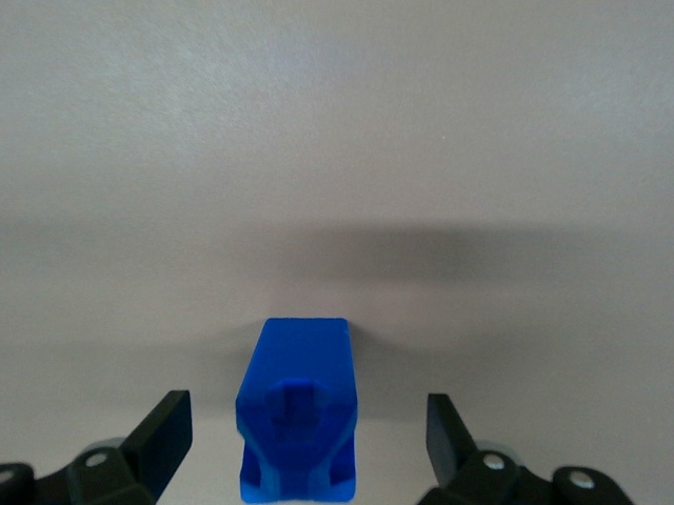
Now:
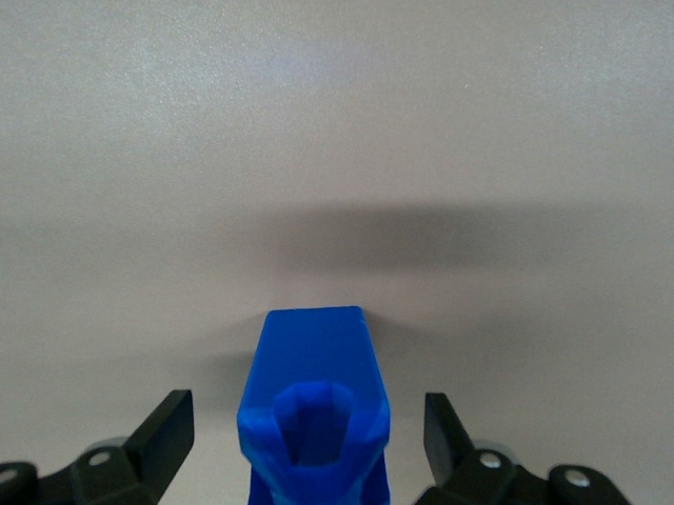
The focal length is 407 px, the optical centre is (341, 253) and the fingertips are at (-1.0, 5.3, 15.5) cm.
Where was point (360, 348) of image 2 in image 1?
[341, 354]
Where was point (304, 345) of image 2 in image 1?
[294, 349]
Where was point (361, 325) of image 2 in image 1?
[345, 335]
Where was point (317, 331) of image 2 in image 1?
[307, 338]
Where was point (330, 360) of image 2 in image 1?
[314, 362]
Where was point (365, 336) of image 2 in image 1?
[347, 344]
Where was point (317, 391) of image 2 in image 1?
[301, 387]
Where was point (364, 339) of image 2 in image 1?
[346, 346]
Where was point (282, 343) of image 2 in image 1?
[276, 346]
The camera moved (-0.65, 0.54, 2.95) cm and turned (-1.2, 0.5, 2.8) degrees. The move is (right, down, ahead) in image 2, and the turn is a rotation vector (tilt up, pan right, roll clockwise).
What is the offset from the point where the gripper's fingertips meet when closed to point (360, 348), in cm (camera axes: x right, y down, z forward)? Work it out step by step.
Match in image 1: (341, 354)
Lens distortion: small
With the camera's turn undone = (341, 354) rotated by (1.2, -0.5, -2.8) degrees = (342, 345)
Disparity in x = 342 - 360 = -18 px
Pixels from centre = 342 - 341 = 1 px
Depth = (focal length * move right - pixels from centre * move ahead) / disparity = (407 * (-0.65) - 1 * 2.95) / (-18) = (-264.55 - 2.95) / (-18) = -267.5 / (-18) = 14.9 cm
Right of the camera = (x - centre x) * depth / focal length = (360 - 341) * 14.9 / 407 = 0.7 cm
Down from the camera = (y - centre y) * depth / focal length = (348 - 253) * 14.9 / 407 = 3.5 cm
Offset = (right, down, depth) - fingertips = (0.7, 3.5, 14.9) - (-1.0, 5.3, 15.5) = (1.7, -1.8, -0.6) cm
Would the fingertips close on that exact spot? no
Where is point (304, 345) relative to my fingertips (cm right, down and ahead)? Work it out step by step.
Match in image 1: (294, 349)
Lens distortion: small
With the camera's turn undone = (294, 349) rotated by (1.2, -0.5, -2.8) degrees = (295, 342)
Disparity in x = 295 - 304 = -9 px, too small to triangulate
Depth ~ 15.5 cm
Right of the camera = (x - centre x) * depth / focal length = (304 - 341) * 15.5 / 407 = -1.4 cm
Down from the camera = (y - centre y) * depth / focal length = (345 - 253) * 15.5 / 407 = 3.5 cm
Offset = (right, down, depth) - fingertips = (-1.4, 3.5, 15.5) - (-1.0, 5.3, 15.5) = (-0.4, -1.8, 0.0) cm
Would the fingertips close on that exact spot? maybe
